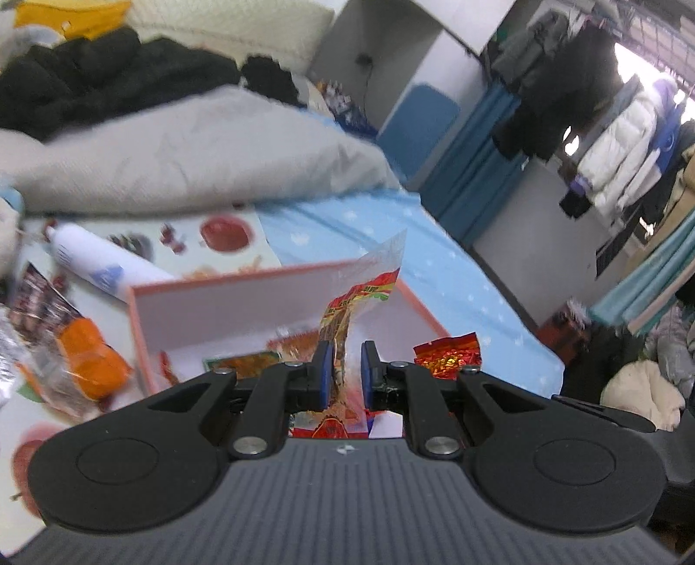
Query: At which pixel can you see the grey duvet, and how far away, in millimeters?
Result: x=195, y=156, 495mm
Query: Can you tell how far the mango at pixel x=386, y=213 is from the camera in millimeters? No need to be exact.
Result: This image doesn't seem to have a mango in it.
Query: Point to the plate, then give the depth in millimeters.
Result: I can't find the plate in this picture.
Query: So which is further, pixel x=547, y=136 or pixel x=113, y=54?
Result: pixel x=547, y=136
Query: What's the camera's distance to pixel x=482, y=238 in millimeters? No need to be exact.
Result: about 2327mm
Query: At which pixel can you see the open pink-rimmed box, and how far away, in millimeters?
Result: x=226, y=287, 312mm
